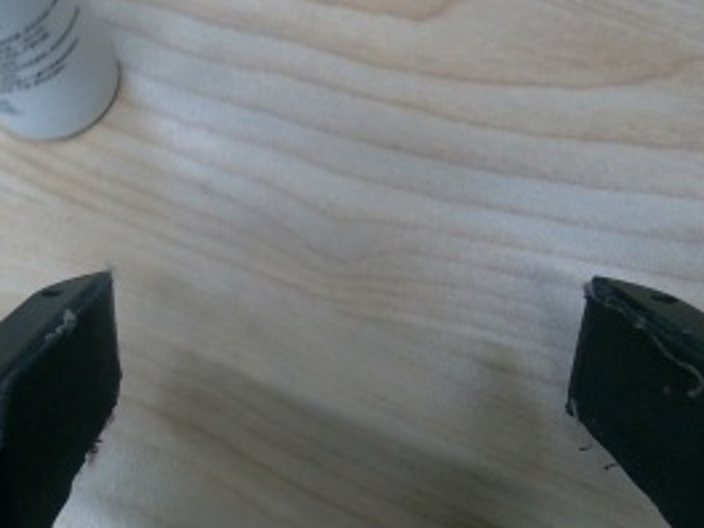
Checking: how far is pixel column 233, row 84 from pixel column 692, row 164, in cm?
10.2 centimetres
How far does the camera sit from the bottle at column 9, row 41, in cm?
9.5 centimetres
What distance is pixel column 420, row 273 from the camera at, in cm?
12.1 centimetres
